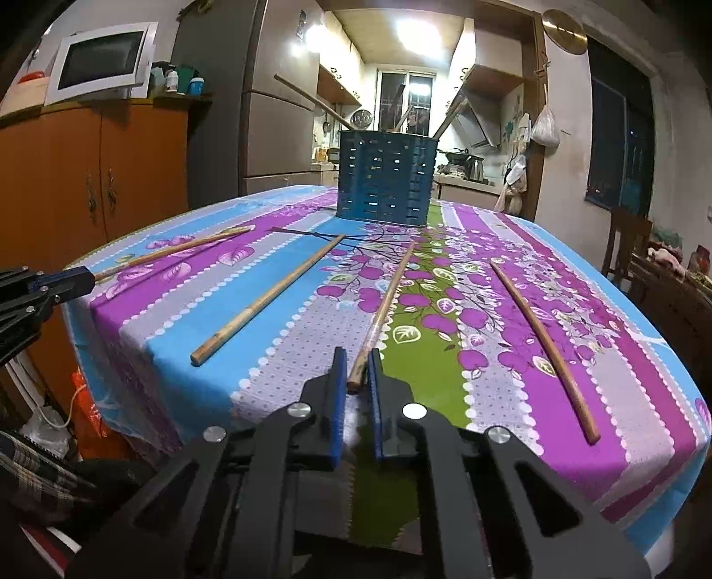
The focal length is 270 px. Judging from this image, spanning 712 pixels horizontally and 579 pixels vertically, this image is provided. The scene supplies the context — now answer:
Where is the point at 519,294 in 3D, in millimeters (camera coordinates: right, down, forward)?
(144, 0, 214)

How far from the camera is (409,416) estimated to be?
7.6 centimetres

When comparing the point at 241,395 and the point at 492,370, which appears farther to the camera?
the point at 492,370

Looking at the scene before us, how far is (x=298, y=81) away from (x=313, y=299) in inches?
52.13

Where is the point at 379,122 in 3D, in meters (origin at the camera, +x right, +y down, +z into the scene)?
(0.289, -2.340, 3.175)

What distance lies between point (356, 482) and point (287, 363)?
0.221 ft

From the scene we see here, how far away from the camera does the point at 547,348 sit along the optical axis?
0.149 meters

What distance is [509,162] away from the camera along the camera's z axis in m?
1.663

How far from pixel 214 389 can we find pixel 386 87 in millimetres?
4046

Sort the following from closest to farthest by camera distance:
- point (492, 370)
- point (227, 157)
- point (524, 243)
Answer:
point (492, 370)
point (524, 243)
point (227, 157)

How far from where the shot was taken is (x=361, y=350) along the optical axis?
14.4cm

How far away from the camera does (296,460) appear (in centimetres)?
6.6

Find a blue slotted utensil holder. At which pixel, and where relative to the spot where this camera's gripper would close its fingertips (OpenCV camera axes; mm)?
(385, 178), offset (39, -207, 246)

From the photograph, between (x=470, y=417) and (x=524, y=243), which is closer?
(x=470, y=417)

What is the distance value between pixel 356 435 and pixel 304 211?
0.419 meters

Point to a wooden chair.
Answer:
(623, 249)

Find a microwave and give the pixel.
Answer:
[100,67]

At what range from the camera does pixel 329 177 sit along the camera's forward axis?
1926 millimetres

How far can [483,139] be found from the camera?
2.066 m

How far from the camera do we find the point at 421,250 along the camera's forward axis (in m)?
0.304
